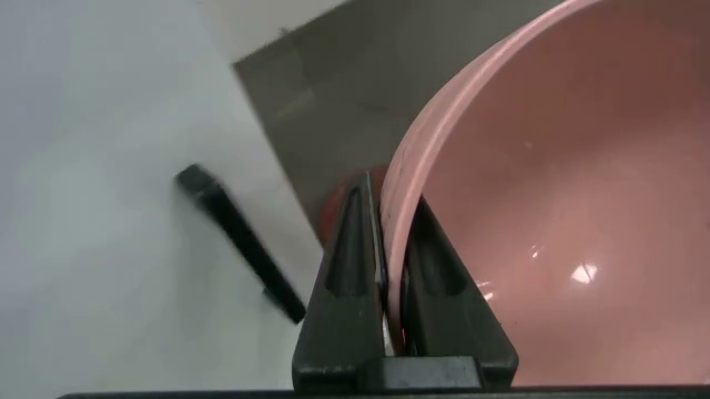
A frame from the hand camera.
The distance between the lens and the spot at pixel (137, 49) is 12.7 cm.
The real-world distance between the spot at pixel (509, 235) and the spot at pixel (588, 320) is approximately 4.9 cm.
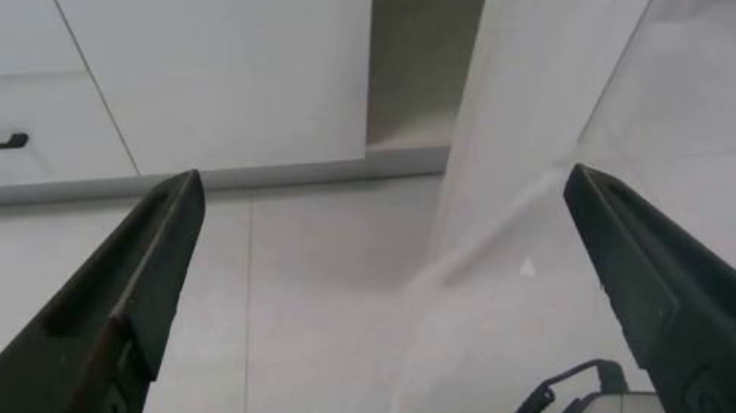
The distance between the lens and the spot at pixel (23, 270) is 77.9 cm.
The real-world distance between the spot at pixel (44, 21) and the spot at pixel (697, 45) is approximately 154.4 cm.
